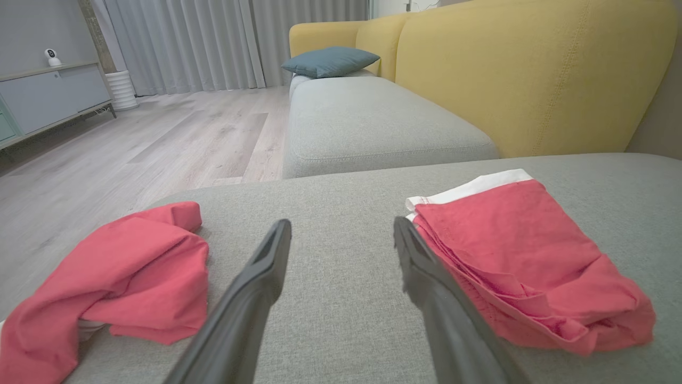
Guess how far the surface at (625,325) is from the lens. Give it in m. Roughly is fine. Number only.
0.16

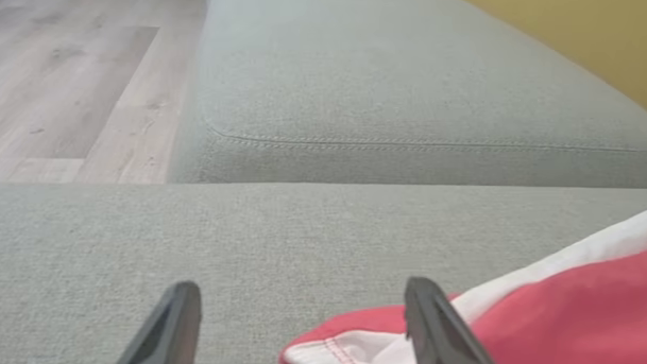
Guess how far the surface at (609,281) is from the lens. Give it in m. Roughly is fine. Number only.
0.19

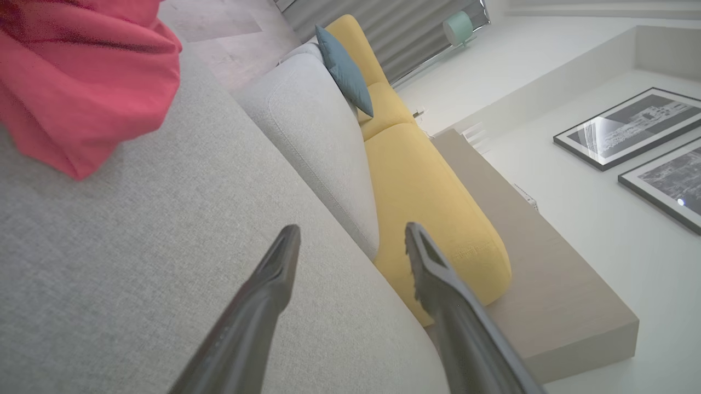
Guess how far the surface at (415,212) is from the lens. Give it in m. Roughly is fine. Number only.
0.95

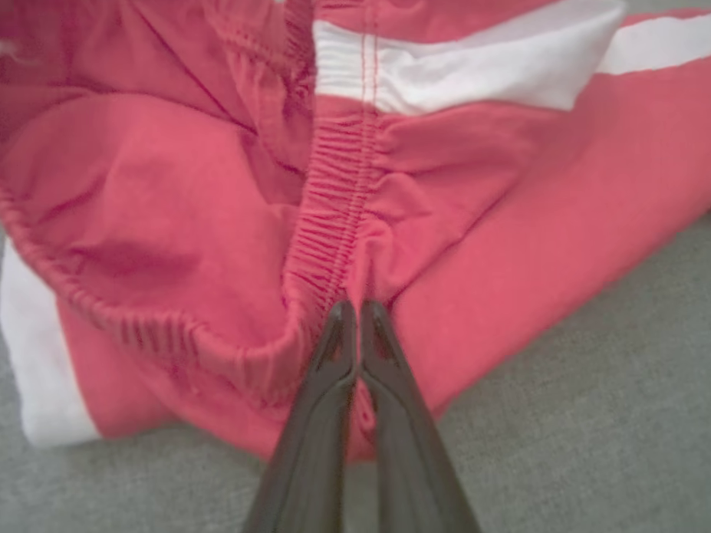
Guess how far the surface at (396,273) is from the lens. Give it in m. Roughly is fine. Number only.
0.11

